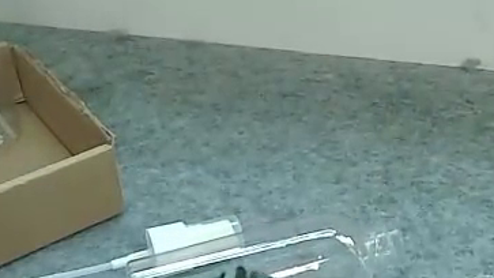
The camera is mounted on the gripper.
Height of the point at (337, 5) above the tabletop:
1.4 in
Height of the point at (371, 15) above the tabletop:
1.2 in
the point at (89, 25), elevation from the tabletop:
0.0 in
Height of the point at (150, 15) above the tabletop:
0.6 in
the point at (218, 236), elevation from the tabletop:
0.6 in
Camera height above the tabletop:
8.1 in
